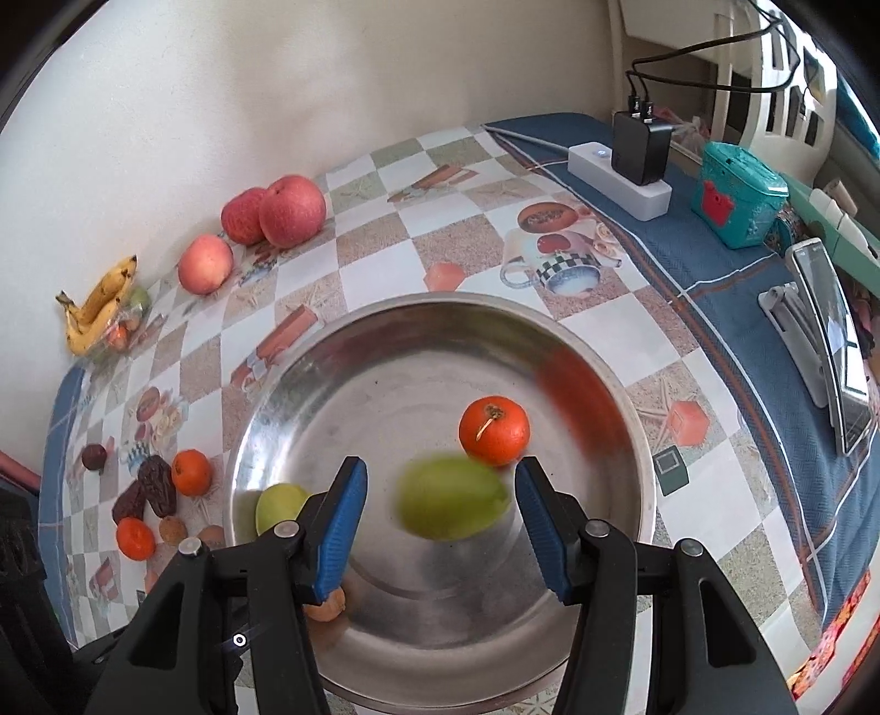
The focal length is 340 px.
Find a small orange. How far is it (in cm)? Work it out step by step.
Location: (493, 428)
Opposite edges: (463, 416), (527, 443)
Apparent span = sqrt((527 - 463)^2 + (443 - 416)^2) = 69 px
Real span ≈ 3.5 cm
Depth = focal length * real span / apparent span = 340 * 3.5 / 69 = 17.2 cm
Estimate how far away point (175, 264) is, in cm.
40.9
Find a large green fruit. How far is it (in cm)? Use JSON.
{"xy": [279, 502], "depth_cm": 15.7}
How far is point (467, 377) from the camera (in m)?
0.205
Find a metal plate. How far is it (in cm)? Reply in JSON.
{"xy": [454, 626], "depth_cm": 14.0}
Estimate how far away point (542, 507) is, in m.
0.089
